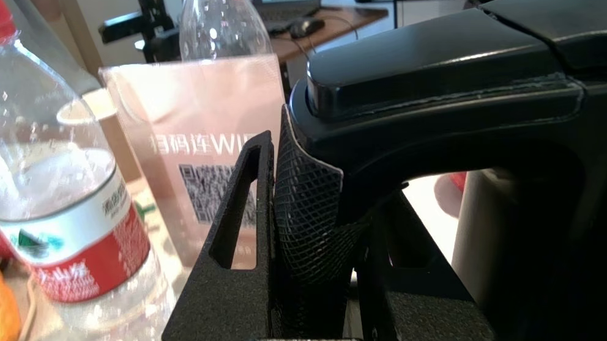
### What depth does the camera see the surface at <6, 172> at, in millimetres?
Estimated at 162 mm.

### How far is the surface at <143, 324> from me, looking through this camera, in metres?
The camera is 0.231 m from the surface at <143, 324>.

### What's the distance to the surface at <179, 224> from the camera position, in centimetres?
25.8 cm.

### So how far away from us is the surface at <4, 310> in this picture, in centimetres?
Close to 24.8 cm.

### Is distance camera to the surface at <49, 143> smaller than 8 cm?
no

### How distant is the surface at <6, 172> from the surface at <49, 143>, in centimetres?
Approximately 2.1 cm.

